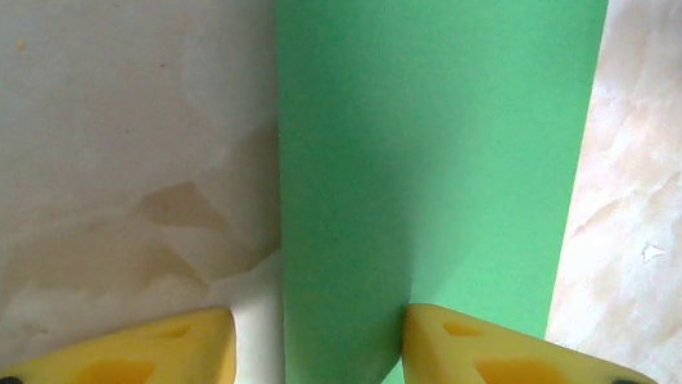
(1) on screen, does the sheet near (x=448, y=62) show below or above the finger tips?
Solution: Above
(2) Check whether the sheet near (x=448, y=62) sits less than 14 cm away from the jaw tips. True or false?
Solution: True
